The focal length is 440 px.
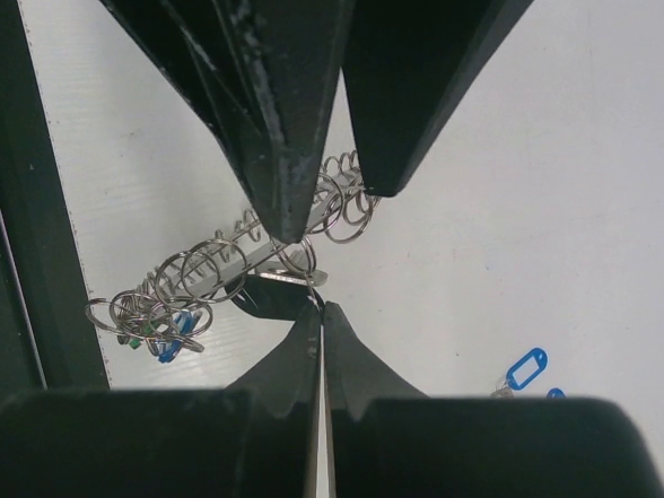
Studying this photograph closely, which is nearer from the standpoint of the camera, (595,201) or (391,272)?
(391,272)

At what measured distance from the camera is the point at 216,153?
0.940 ft

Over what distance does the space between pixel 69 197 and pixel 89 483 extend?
270 millimetres

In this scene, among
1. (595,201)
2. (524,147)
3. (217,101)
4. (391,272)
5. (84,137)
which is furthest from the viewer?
(595,201)

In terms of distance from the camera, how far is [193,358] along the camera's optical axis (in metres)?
0.29

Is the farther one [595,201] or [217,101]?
[595,201]

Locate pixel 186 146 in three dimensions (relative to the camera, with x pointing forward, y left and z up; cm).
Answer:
(28.0, 9.2, 6.5)

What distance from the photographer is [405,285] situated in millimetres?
346

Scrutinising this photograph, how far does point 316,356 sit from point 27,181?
9.24 inches

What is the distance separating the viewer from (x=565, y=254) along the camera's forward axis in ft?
1.34

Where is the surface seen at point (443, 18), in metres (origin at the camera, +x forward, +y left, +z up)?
(0.083, -0.021, 0.043)

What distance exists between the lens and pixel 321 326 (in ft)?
0.40

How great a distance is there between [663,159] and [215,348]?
1.552 ft

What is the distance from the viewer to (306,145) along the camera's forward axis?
76mm

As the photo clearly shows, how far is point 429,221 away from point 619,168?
0.22 meters

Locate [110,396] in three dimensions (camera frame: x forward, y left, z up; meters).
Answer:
(0.034, 0.017, -0.012)

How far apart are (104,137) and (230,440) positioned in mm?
276

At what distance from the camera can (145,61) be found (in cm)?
26.8

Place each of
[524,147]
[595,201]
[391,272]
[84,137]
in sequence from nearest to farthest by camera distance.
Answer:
[84,137] < [391,272] < [524,147] < [595,201]

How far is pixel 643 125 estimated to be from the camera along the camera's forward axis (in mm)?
438

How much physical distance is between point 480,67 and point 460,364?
1.053 feet

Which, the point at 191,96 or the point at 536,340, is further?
the point at 536,340

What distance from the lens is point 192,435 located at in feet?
0.10
